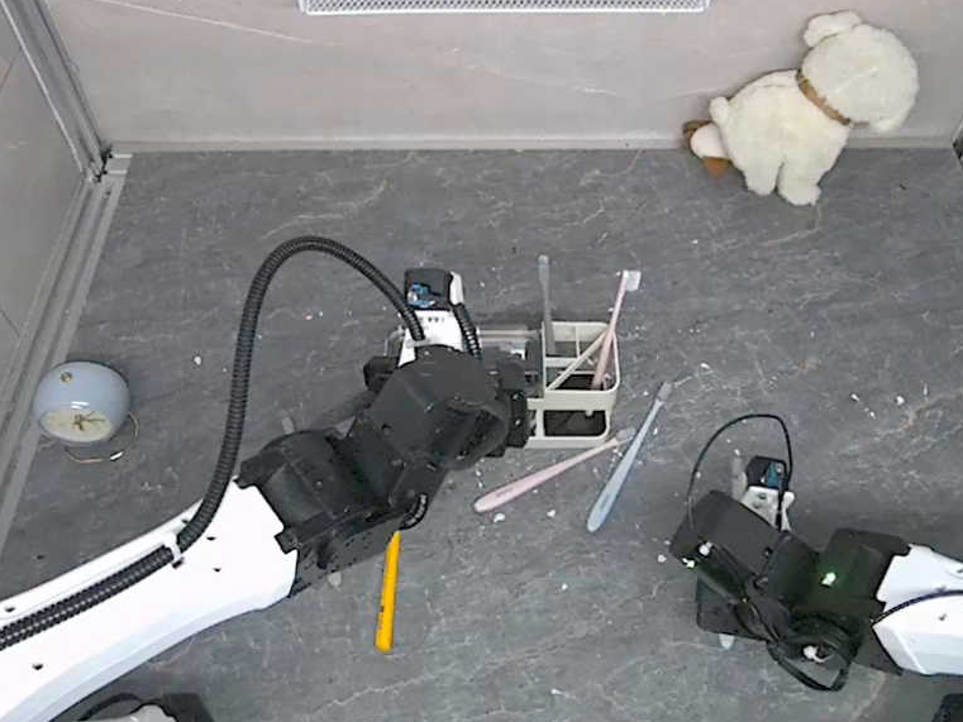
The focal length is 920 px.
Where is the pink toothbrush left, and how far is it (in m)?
(497, 496), 0.917 m
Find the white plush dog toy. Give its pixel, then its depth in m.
(786, 130), 1.113 m
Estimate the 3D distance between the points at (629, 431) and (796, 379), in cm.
20.4
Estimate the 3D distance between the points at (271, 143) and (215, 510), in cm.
82.0
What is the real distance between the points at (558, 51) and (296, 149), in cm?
37.5
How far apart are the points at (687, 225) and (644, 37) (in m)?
0.240
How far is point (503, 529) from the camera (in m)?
0.905
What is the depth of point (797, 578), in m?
0.660
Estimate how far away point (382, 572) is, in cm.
87.5
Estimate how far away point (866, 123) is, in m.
1.097
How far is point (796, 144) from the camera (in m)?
1.114
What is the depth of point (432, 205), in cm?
117.6
